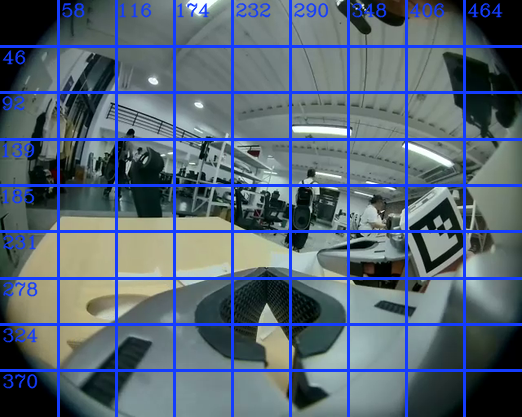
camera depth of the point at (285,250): 0.6 m
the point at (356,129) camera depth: 1.9 m
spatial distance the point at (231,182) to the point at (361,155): 3.7 m
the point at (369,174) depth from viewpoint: 3.9 m
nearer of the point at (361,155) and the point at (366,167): the point at (361,155)
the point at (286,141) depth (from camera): 3.6 m
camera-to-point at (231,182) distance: 2.7 m
